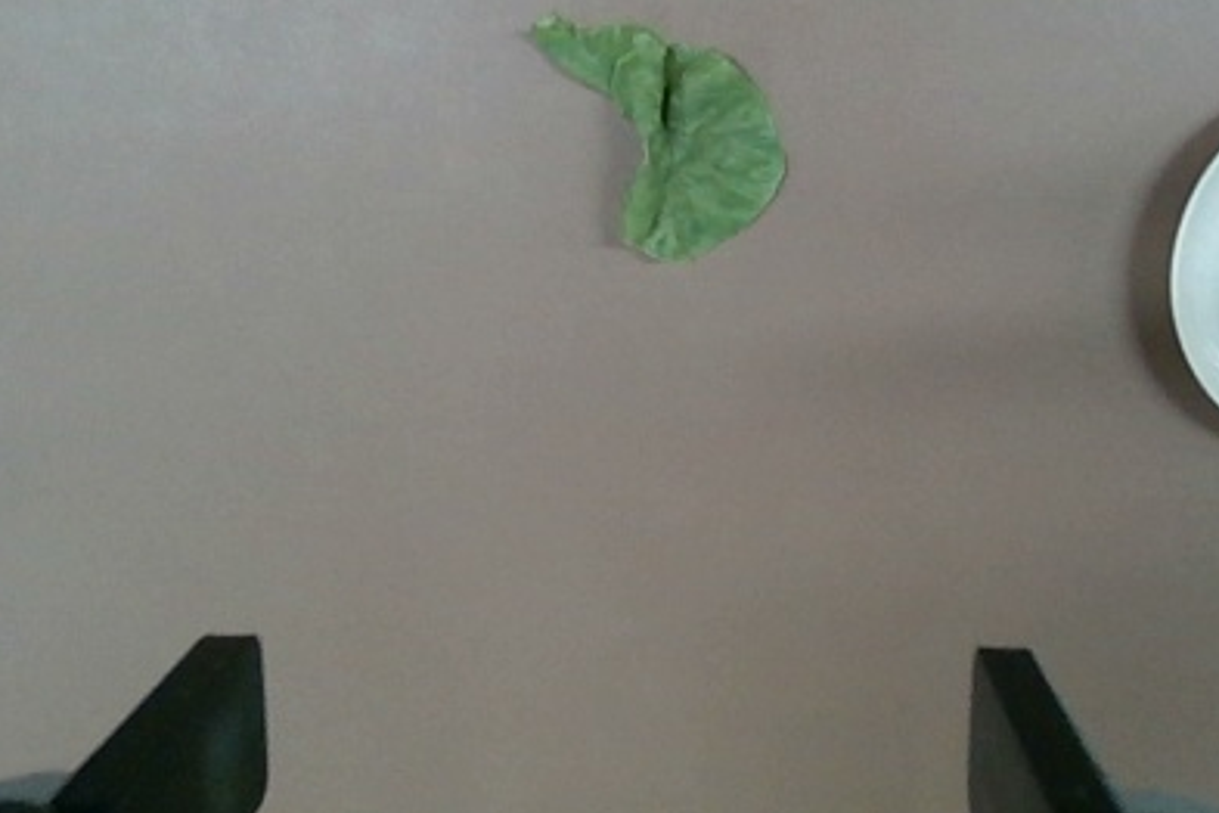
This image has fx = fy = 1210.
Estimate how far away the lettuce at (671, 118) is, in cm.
61.5
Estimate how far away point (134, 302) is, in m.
0.629
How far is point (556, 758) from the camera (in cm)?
67.5
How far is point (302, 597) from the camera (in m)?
0.657
